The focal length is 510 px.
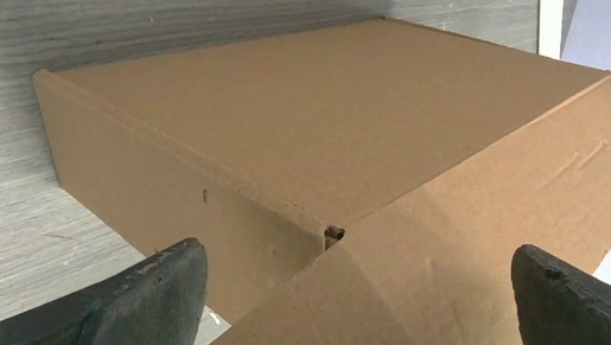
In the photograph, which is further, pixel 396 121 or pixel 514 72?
pixel 514 72

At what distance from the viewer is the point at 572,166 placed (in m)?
0.204

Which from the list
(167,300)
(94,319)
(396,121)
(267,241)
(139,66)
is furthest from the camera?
(139,66)

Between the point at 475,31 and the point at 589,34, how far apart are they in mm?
334

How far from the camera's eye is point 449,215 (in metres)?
0.157

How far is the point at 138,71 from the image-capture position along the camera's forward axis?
0.831 feet

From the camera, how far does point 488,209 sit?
0.166m

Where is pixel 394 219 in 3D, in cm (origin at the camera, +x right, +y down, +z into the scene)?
(2.6, 1.4, 14.8)

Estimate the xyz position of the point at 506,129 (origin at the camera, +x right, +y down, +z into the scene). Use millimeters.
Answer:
(82, -18, 202)

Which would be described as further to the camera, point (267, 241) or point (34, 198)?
point (34, 198)

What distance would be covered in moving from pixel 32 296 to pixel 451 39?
11.65 inches

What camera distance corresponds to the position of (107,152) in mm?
219

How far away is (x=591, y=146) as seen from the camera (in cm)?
22.1

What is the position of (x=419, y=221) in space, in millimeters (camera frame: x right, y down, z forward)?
(34, 15, 151)

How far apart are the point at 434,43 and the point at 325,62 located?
0.092 meters

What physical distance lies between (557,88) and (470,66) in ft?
0.163

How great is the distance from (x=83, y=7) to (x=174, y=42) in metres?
0.051

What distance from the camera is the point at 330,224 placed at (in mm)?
141

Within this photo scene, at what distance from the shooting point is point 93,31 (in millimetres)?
259

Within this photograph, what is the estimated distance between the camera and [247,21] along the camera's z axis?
32.0cm

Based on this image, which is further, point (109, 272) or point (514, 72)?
point (109, 272)

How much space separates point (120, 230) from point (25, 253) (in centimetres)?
7.1

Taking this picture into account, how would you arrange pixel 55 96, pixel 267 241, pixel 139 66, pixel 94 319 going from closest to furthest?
pixel 94 319
pixel 267 241
pixel 55 96
pixel 139 66
